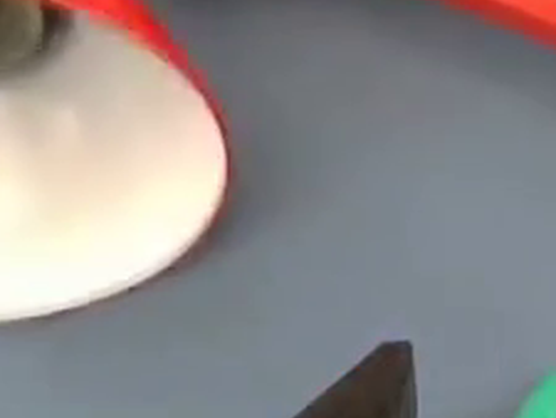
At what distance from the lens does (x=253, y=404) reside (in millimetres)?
229

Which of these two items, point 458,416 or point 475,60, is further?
point 475,60

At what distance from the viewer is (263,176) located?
0.810 ft

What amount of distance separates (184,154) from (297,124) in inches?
1.55

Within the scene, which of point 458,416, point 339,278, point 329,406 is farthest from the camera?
point 339,278

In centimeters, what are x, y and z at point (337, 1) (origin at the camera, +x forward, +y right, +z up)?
(25.5, 1.9, 6.5)

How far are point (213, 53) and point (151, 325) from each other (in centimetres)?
8.6

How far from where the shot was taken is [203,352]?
238 mm

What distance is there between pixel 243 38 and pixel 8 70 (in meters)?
0.068

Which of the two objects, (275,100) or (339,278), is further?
(275,100)

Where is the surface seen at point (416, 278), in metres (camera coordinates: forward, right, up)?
(0.225, 0.040, -0.020)

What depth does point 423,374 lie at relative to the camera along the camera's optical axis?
0.714 ft

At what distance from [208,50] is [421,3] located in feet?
0.223

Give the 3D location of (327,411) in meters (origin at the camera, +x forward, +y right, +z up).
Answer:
(0.083, 0.005, -0.021)

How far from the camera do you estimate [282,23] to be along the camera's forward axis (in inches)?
10.19

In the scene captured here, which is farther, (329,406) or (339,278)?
(339,278)

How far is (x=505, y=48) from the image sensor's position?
0.774 feet

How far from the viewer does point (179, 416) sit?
0.770 ft

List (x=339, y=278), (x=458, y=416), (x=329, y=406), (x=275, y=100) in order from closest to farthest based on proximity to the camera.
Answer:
1. (x=329, y=406)
2. (x=458, y=416)
3. (x=339, y=278)
4. (x=275, y=100)

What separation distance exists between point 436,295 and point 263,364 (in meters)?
0.053

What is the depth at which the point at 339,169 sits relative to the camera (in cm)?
24.1

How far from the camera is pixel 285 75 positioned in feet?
0.832

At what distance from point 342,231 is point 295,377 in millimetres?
44
